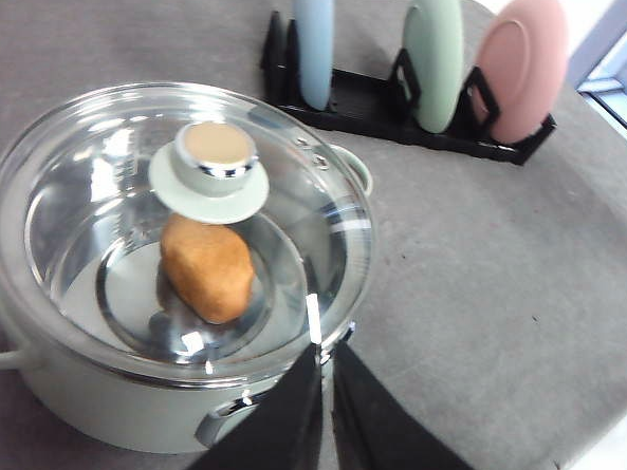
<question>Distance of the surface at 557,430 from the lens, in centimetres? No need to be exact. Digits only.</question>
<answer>46</answer>
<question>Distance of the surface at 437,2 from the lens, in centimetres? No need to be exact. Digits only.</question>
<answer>54</answer>
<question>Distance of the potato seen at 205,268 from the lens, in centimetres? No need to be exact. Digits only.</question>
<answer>34</answer>
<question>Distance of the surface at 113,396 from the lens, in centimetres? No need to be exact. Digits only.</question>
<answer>26</answer>
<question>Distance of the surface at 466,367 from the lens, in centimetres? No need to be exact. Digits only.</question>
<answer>48</answer>
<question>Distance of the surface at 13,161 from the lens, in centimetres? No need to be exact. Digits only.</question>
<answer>30</answer>
